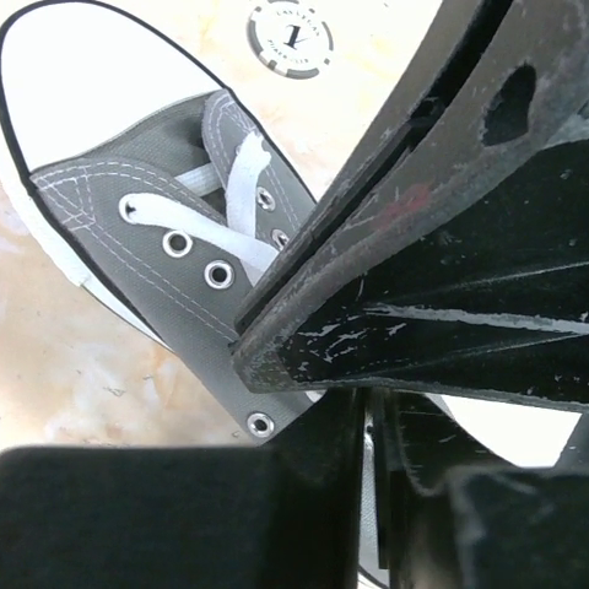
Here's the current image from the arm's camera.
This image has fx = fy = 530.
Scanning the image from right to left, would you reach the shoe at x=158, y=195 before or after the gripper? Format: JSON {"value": "after"}
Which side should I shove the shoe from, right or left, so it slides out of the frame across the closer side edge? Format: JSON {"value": "right"}
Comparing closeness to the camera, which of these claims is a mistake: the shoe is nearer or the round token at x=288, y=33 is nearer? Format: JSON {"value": "the round token is nearer"}
